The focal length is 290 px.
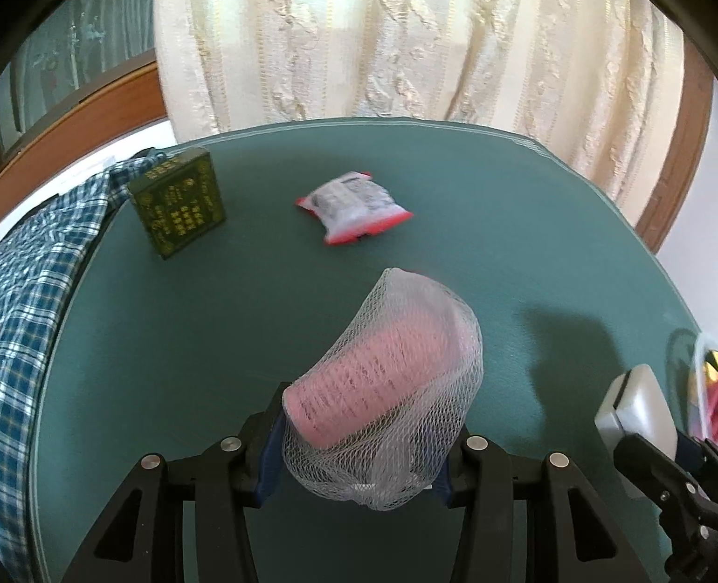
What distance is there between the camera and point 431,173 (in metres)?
0.30

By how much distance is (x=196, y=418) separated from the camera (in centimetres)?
12.0

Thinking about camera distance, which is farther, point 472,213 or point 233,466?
point 472,213

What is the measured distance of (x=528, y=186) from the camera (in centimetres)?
31.1

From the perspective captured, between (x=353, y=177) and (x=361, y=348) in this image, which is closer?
(x=361, y=348)

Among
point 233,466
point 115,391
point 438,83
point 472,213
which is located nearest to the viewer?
point 233,466

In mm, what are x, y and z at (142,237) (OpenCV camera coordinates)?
(-209, -57, 218)

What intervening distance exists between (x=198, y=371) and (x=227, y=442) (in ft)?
0.27

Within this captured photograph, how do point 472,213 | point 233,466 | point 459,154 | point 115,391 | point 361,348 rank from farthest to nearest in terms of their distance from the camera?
point 459,154
point 472,213
point 115,391
point 361,348
point 233,466

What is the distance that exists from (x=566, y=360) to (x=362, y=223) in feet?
0.55

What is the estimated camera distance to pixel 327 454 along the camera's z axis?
8.2 centimetres

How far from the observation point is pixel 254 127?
1.368 ft

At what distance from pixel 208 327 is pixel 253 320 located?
0.03 m

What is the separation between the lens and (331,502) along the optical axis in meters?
0.10

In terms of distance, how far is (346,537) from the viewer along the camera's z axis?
0.09 metres

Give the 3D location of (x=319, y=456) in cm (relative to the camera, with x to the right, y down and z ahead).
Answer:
(-1.3, 5.4, 8.2)

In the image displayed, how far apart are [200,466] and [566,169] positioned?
62.2 centimetres

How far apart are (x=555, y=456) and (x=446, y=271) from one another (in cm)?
14.8

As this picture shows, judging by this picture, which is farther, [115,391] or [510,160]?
[510,160]

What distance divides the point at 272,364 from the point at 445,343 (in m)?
0.10

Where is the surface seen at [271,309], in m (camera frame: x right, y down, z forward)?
(-0.053, 0.010, 0.166)

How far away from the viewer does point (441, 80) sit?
41.2cm

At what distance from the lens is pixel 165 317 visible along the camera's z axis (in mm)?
160
